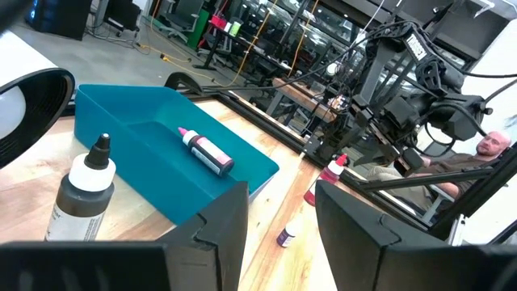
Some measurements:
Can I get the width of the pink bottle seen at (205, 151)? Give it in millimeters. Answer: It measures about 35 mm.
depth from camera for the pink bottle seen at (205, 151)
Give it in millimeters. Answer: I'd say 433 mm.
